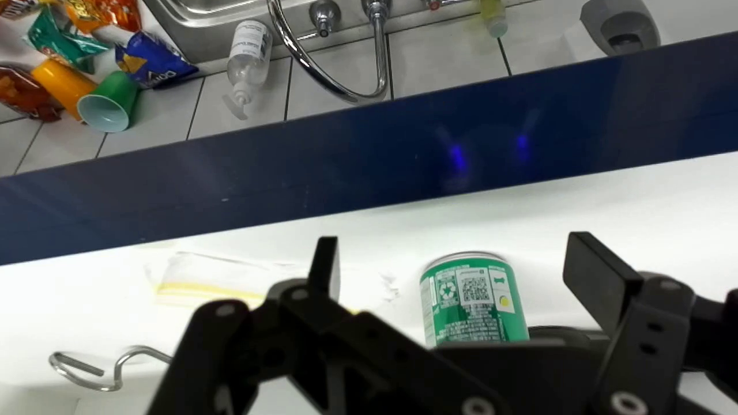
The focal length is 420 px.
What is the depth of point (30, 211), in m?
0.26
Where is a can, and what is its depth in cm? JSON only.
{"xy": [470, 297], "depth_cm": 22.7}
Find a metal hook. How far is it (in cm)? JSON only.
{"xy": [60, 359], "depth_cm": 37.9}
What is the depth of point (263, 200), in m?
0.22
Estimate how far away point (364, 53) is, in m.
0.83
